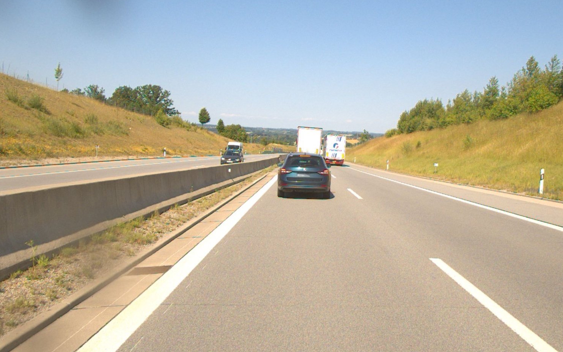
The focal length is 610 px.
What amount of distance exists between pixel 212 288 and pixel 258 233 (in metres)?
4.73

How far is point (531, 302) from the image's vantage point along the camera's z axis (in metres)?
6.36

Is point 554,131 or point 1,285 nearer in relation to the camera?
point 1,285

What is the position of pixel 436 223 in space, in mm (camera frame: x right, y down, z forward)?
(3504, 1027, 13671)

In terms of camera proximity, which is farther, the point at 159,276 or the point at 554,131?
the point at 554,131

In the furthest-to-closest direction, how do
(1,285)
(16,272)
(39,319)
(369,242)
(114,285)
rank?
(369,242), (114,285), (16,272), (1,285), (39,319)

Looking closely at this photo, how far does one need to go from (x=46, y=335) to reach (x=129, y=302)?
3.50 feet

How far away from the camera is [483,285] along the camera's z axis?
7169 mm

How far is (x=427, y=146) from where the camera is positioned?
7833 cm

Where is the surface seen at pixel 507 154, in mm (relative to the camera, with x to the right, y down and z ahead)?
(15599, -1421, 41407)

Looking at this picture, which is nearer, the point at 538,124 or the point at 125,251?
the point at 125,251

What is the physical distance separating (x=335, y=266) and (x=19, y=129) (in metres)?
44.7

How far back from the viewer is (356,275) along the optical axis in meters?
7.78

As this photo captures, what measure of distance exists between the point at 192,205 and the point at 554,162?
23.9 metres

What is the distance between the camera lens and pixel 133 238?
10.0 meters

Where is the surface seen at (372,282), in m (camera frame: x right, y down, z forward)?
(1.10, 1.21, 7.36)

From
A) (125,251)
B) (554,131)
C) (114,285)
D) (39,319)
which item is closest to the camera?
(39,319)

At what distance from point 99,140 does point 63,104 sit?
15589mm

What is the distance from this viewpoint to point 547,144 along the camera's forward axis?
1398 inches

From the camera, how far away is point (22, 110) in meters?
56.5

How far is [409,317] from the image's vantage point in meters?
5.77

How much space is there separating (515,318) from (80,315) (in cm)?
414

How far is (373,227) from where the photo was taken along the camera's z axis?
12946 mm
